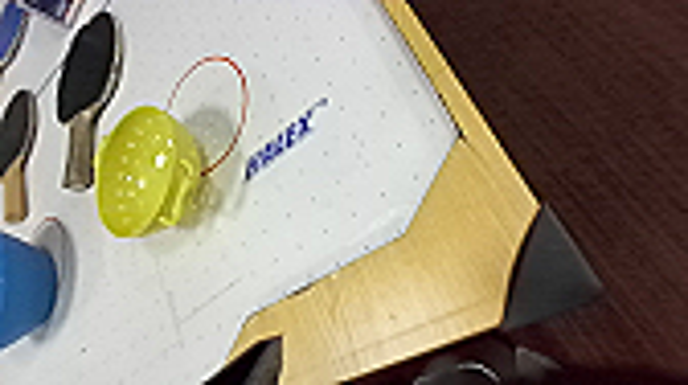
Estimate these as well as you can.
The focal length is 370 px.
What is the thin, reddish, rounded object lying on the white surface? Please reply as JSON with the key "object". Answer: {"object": "thin red loop"}
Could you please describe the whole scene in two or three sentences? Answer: Several items rest on a white board dotted with small marks and edged with light wood, including a yellow-green strainer-like bowl, a thin red loop, a blue container and two dark-headed objects with handles. Blue lettering is printed on the board. A dark brown surface is visible beyond the board's edge.
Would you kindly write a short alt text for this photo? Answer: A yellow-green bowl with holes sits among other items on a white, wood-edged board.
Distance of the yellow-green bowl @ [145, 174] from camera < 19 cm? Write 1 for yes and 0 for no. Answer: 0
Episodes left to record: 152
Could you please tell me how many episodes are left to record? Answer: 152 episodes
From the point @ [22, 288], how far is the point at [358, 272] (cm)? Round it. Answer: 42 cm
